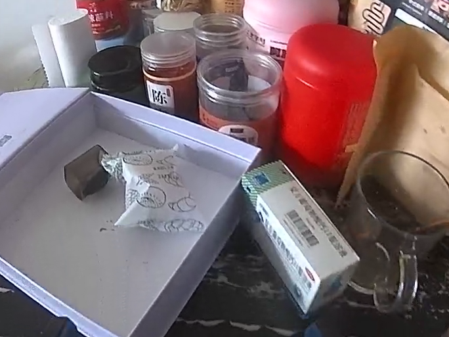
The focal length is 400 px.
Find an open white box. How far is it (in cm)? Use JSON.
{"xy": [187, 261], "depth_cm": 31.6}
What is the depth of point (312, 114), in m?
0.352
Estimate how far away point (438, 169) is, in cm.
30.7
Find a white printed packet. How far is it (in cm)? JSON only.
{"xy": [155, 196], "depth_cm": 36.5}
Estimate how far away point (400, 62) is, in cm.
29.1
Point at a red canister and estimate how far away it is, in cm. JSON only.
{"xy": [328, 90], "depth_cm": 32.4}
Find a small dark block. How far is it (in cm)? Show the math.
Pixel: (86, 169)
Opposite edges: (78, 156), (100, 190)
Size in the image = sqrt((100 - 78)**2 + (190 - 156)**2) = 40 px
Physical size ~ 4.2 cm
Distance = focal length * physical size / size in the image = 400 * 4.2 / 40 = 42.0 cm
